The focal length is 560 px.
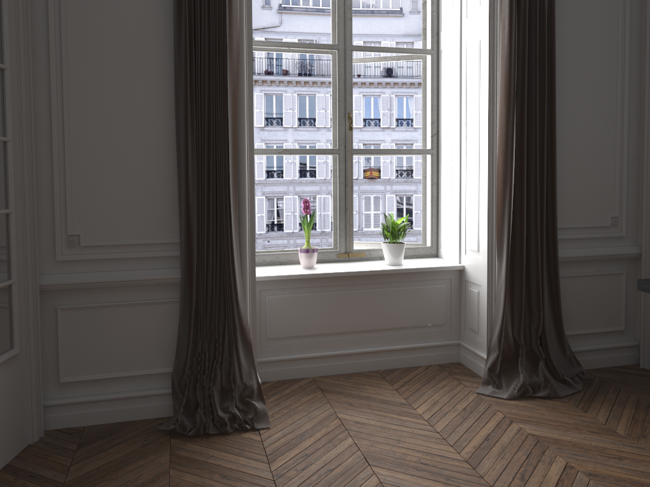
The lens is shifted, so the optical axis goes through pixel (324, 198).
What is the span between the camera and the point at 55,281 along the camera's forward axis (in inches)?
114

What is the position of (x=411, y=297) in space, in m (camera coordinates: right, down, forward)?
(0.59, 0.68, 3.84)

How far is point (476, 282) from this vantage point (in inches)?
146

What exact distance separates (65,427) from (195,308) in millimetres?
911

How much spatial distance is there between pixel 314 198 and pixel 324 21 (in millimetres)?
2173

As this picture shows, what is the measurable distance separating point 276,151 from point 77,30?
145cm

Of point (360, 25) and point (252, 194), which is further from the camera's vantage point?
point (360, 25)

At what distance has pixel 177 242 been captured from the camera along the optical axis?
308 centimetres

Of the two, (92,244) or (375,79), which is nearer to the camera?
(92,244)

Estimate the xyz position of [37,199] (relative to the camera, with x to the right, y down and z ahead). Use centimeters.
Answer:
(-149, 1, 291)

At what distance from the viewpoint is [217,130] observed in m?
3.02

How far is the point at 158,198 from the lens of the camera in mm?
3059

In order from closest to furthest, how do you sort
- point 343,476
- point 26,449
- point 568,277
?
point 343,476 → point 26,449 → point 568,277

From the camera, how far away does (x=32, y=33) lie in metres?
2.87

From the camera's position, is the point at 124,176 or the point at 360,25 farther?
the point at 360,25

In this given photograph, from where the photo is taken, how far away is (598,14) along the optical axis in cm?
371

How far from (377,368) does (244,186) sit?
1.60 meters

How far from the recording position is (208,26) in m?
3.03

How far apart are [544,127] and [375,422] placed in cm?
202

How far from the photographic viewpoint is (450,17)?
3964 millimetres

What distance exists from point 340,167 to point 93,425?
7.23ft

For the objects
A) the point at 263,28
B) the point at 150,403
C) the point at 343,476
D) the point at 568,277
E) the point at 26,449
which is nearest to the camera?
the point at 343,476

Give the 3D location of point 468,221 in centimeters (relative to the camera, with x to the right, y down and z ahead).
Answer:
(97, 16, 381)
